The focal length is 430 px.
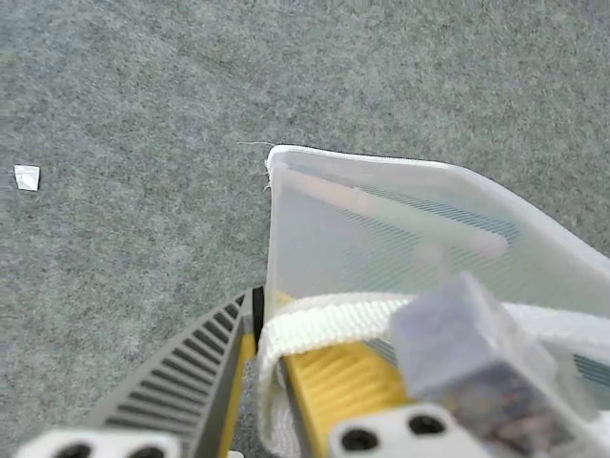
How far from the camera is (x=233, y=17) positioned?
0.921 ft

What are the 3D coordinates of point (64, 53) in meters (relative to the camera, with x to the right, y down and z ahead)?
(-0.139, -0.101, 0.262)

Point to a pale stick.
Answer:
[399, 213]

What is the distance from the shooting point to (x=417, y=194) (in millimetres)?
206

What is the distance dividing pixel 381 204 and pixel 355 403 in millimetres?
140

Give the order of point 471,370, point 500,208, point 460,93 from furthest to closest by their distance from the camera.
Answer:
point 460,93
point 500,208
point 471,370

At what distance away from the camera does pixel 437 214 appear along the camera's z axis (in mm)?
203

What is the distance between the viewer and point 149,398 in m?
0.06

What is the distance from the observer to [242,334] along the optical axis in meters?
0.09

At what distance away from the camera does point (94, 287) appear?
26.2 centimetres

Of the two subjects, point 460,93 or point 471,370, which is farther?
point 460,93

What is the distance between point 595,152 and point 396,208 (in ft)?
0.73

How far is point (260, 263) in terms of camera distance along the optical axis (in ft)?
0.92

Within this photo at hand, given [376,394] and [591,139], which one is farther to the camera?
[591,139]

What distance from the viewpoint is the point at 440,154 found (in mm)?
303

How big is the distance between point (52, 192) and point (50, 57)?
81mm

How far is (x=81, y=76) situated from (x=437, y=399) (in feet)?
0.90

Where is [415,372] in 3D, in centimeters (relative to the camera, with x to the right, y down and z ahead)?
(1.8, 2.3, 6.5)
